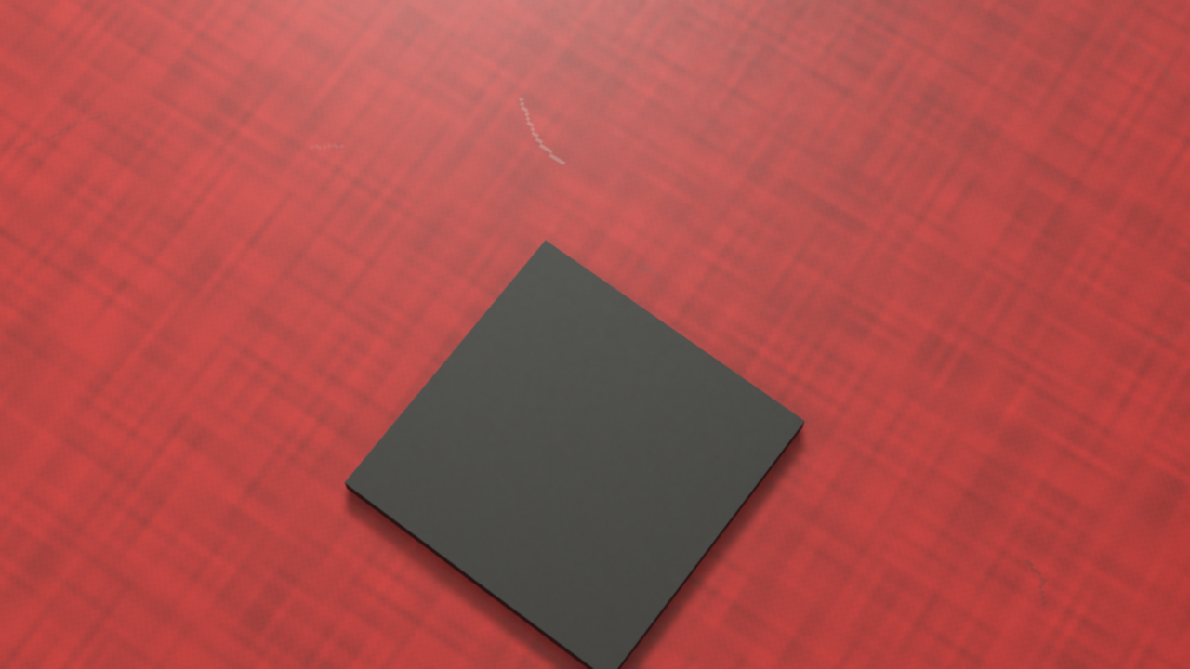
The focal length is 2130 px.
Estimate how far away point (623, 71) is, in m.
0.399
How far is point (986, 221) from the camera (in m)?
0.388
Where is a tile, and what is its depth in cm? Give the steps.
Location: (575, 458)
Opposite edges: (447, 358), (706, 553)
Apparent size = sqrt((706 - 447)^2 + (553 - 358)^2) = 324 px
Actual size ≈ 5.7 cm
Distance = focal length * actual size / apparent size = 2130 * 5.7 / 324 = 37.5 cm
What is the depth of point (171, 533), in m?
0.367
